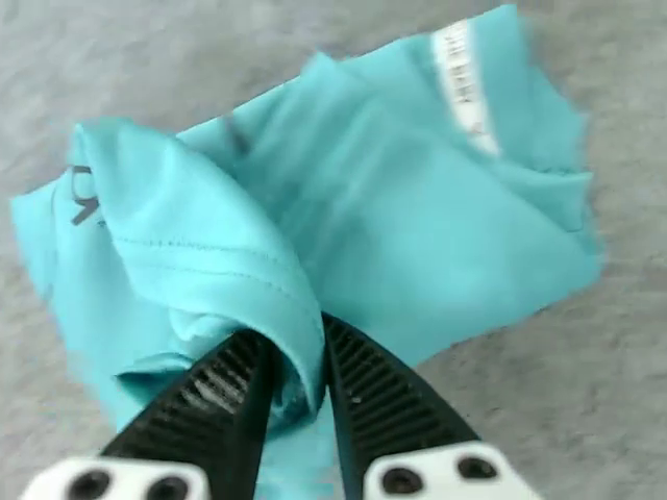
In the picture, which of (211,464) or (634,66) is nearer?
(211,464)

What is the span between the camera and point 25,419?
217 mm

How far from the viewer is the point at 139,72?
0.633 ft

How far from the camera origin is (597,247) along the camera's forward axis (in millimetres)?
204

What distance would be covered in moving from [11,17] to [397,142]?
0.168 meters

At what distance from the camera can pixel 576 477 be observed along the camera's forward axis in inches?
8.61

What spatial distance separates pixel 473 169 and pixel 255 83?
0.096 metres

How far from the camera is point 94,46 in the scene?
19.3cm

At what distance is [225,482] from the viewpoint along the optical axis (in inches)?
3.02

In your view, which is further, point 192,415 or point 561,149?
point 561,149

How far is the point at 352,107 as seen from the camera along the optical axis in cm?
17.5

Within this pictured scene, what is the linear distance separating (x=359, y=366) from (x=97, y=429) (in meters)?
0.165

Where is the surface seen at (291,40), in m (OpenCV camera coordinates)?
(-0.017, -0.089, 0.197)

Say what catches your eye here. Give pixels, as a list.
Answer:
- teal shirt (417, 241)

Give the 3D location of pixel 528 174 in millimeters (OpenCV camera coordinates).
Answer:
(74, -30, 179)

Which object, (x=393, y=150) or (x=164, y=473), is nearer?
(x=164, y=473)

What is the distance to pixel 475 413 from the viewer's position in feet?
0.713

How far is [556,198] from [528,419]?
0.104m
